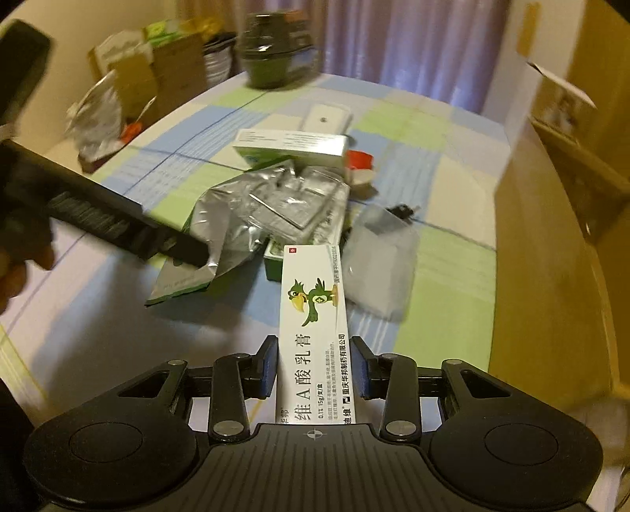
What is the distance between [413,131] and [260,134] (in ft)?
0.947

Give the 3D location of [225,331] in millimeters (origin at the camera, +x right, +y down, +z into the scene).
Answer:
(-69, 46, 222)

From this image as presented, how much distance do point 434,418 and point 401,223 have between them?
19.7 centimetres

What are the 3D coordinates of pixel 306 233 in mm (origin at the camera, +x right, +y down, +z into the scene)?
(-6, -32, 234)

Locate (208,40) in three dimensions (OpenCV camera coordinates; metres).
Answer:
(-0.530, -1.166, 1.068)

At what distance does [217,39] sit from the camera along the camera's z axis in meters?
1.098

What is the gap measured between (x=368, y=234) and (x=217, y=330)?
17.0 centimetres

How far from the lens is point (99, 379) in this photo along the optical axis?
0.186 metres

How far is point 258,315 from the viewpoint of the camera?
9.14 inches

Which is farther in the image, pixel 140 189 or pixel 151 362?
pixel 140 189

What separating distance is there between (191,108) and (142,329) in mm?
468

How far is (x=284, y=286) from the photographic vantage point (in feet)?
0.489

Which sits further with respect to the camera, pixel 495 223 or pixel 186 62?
pixel 186 62

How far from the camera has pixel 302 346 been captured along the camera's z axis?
0.132m

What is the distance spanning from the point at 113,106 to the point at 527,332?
131.9 centimetres

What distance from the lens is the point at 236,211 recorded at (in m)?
0.236

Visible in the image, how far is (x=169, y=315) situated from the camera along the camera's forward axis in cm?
22.6

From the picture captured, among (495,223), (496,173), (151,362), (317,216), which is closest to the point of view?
(151,362)

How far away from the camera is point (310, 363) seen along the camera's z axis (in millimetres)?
127

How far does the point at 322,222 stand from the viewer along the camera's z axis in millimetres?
253

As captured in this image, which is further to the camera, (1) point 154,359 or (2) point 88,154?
(2) point 88,154

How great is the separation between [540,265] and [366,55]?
147.0 centimetres

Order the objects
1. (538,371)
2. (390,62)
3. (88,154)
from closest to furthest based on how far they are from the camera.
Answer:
(538,371), (88,154), (390,62)
